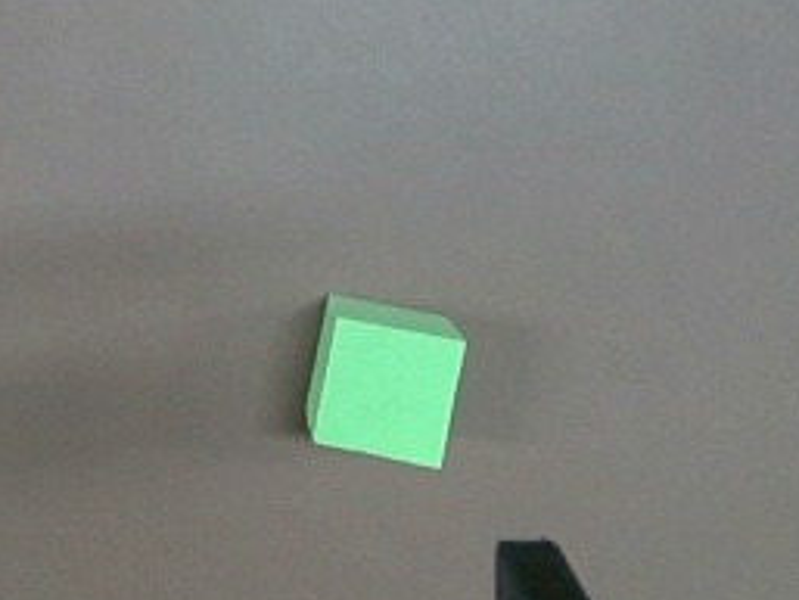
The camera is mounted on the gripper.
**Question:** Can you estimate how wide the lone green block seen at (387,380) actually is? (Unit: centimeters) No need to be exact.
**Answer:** Something like 7 cm.

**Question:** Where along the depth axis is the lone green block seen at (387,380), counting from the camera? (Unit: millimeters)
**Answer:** The depth is 544 mm.

